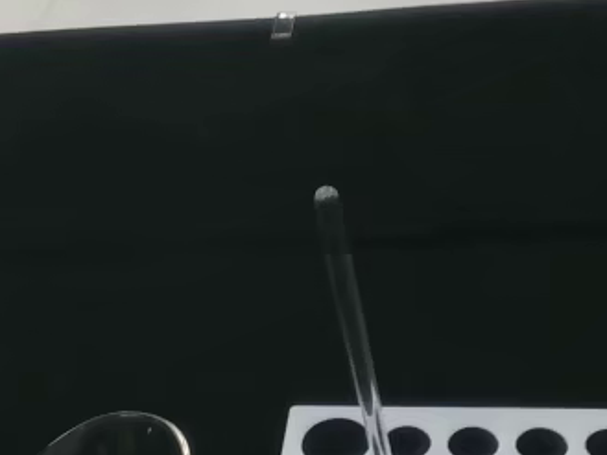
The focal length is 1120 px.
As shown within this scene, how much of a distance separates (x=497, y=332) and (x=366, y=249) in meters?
0.11

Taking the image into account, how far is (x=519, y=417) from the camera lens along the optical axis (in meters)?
0.48

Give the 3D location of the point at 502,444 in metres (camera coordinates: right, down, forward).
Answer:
(0.084, 0.092, 0.473)

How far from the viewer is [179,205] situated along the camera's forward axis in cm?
79.1

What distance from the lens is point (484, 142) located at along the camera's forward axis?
0.81 metres

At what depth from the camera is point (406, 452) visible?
0.49 m

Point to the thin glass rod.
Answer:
[357, 336]

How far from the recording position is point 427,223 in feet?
2.44

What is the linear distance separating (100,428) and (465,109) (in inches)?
17.52

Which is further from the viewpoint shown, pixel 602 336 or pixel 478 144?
pixel 478 144

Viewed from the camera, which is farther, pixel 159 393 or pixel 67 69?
pixel 67 69

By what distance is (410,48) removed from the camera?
0.93m

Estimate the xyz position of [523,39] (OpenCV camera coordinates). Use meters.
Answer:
(0.181, -0.155, 0.927)

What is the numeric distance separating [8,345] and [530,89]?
431 millimetres

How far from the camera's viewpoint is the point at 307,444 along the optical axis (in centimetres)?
49.8

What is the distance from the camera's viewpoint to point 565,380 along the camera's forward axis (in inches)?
24.28

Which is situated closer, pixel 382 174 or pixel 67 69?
pixel 382 174

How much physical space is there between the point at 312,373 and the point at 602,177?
258 mm
